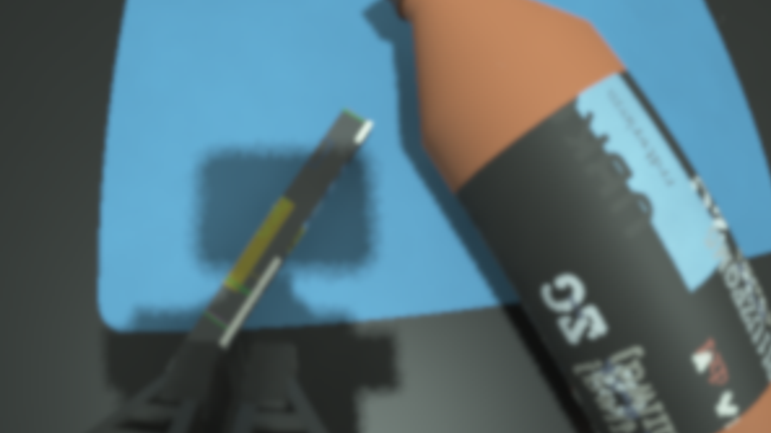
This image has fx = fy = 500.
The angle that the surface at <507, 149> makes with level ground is 52 degrees.
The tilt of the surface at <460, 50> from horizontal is 51 degrees.
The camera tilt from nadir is 17 degrees.
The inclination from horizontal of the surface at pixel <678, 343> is 31 degrees.
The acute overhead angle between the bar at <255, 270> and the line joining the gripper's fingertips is 58 degrees.
